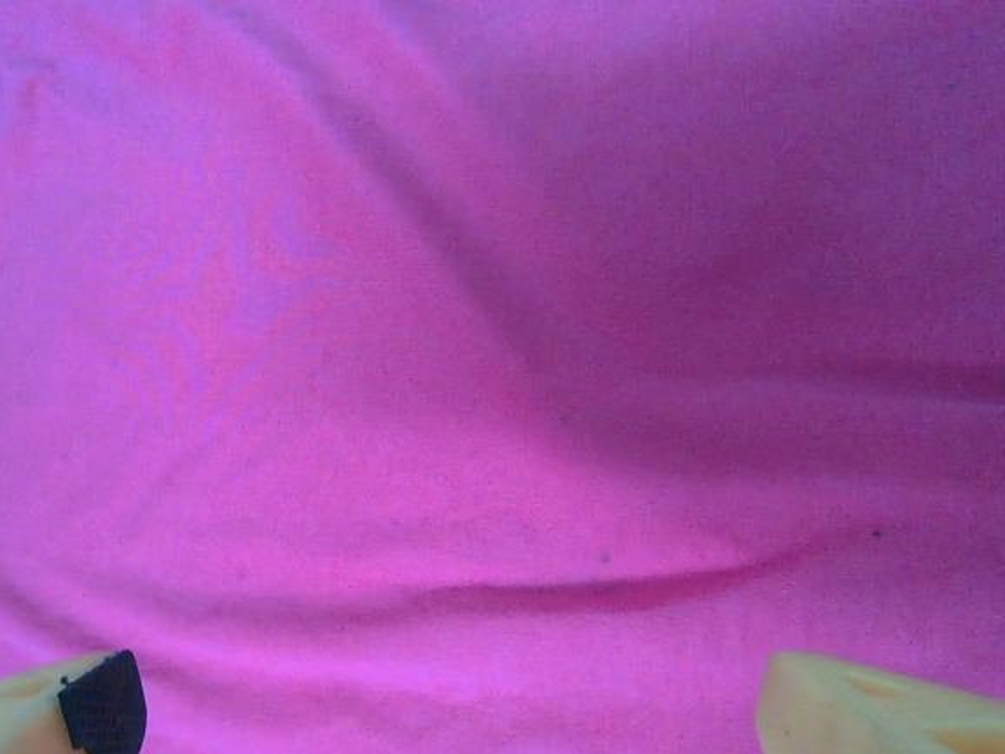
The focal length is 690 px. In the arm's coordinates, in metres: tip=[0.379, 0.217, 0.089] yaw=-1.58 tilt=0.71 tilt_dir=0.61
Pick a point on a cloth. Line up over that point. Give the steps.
Cloth: at (458, 377)
Spot straight below the gripper: (594, 609)
Gap right in the image ≈ -0.034 m
Gap up in the image ≈ 0.059 m
Image right, in the arm's axes = (cos(yaw), sin(yaw)) = (cos(-1.58), sin(-1.58)) = (-0.009, -1.000)
Image up, in the arm's axes = (-sin(yaw), cos(yaw)) = (1.000, -0.009)
Move = gap right · image right + gap up · image up = -0.034 · (-0.009, -1.000) + 0.059 · (1.000, -0.009) = (0.059, 0.033) m
Goal = tip + move = (0.379, 0.217) + (0.059, 0.033) = (0.438, 0.250) m
Distance to move = √(0.059² + 0.033²) = 0.068 m
Lined up already (within 0.02 m)? 0.068 ≥ 0.02, so no
